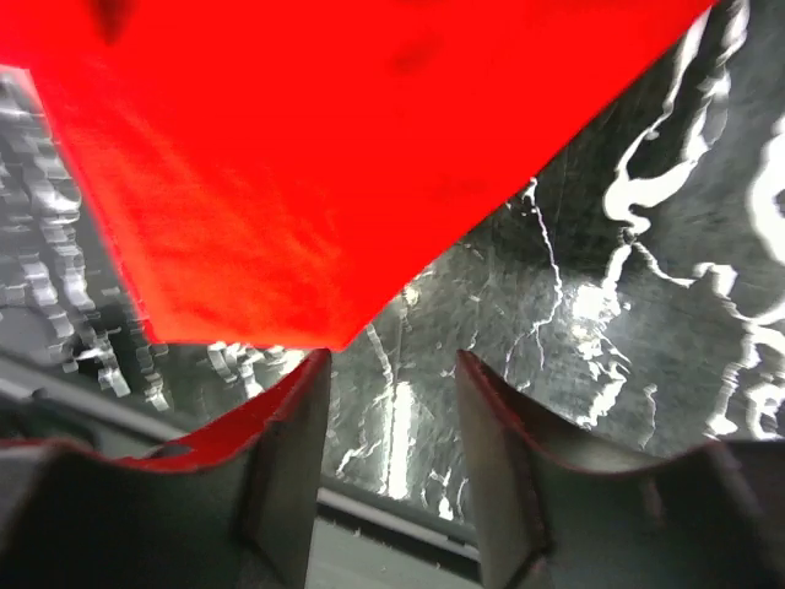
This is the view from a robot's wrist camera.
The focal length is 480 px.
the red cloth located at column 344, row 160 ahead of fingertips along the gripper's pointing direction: 7.9 centimetres
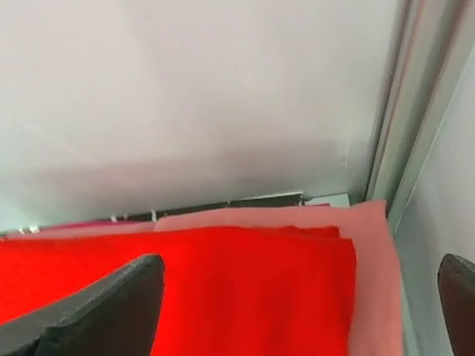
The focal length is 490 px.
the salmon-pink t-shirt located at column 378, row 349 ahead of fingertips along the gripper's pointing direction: 3.1 centimetres
